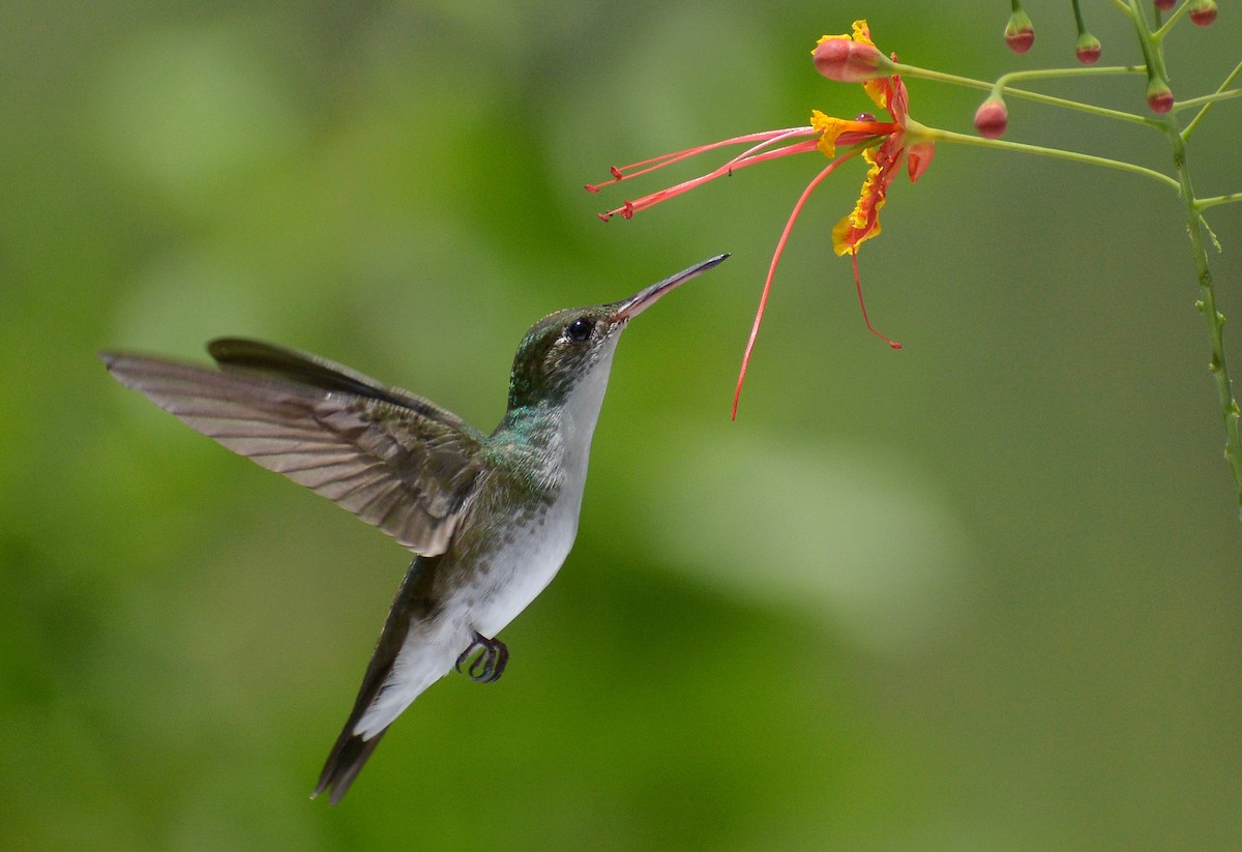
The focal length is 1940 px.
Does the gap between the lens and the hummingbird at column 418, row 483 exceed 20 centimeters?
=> Yes
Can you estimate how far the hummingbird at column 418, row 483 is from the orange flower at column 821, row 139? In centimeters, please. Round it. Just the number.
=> 9
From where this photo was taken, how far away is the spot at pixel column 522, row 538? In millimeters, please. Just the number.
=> 320
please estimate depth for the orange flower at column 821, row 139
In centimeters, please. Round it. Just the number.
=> 28
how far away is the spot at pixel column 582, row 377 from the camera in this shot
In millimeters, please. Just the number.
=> 326
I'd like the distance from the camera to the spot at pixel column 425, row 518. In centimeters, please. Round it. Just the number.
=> 32
